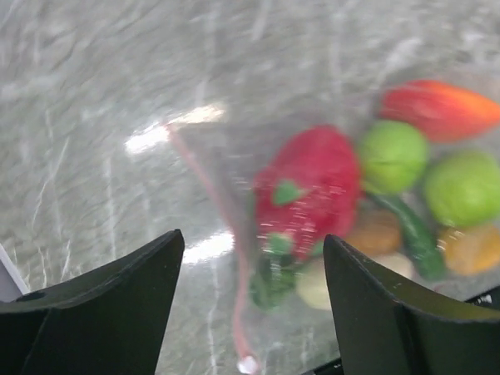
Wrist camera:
Operator: please estimate depth for the green ball at (468, 190)
Answer in centimeters. Leave out the unit.
Robot: 29.7
Operator: How far from the tips of my gripper is the food at (450, 112)? Answer in centimeters. Leave out the unit.
Robot: 25.0
Operator: The green ball at (468, 190), left of the hand or right of it?
Robot: right
